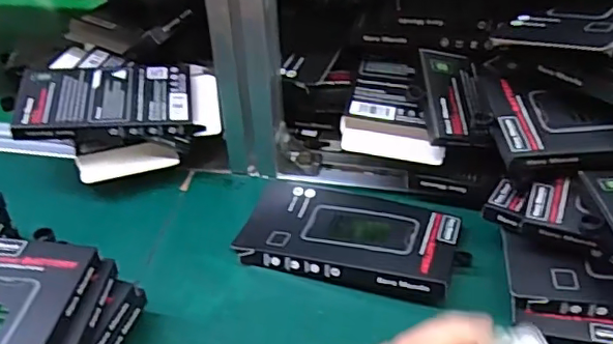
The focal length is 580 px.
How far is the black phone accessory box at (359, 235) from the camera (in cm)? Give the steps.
Edge pixels: (243, 226), (452, 271)
Real size ≈ 15.2 cm
Apparent size = √((452 - 243)² + (271 - 226)²) = 214 px
Depth = focal length · real size / apparent size = 580 · 15.2 / 214 = 41.2 cm
